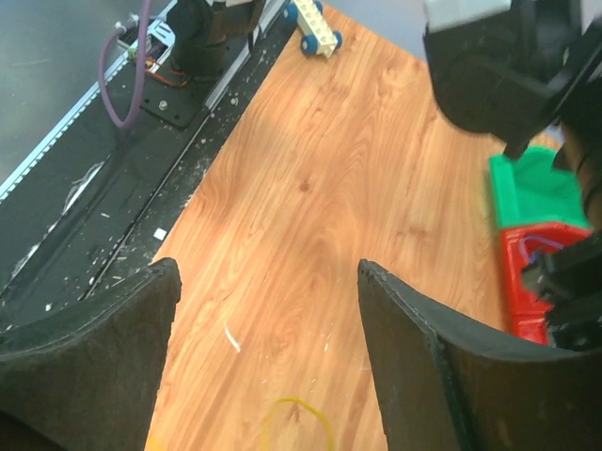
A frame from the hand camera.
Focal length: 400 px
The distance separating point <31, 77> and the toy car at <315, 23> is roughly 39 cm.
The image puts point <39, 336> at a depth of 8 cm.
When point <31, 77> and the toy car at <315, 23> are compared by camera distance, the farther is the toy car at <315, 23>.
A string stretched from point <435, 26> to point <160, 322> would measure 21 cm.
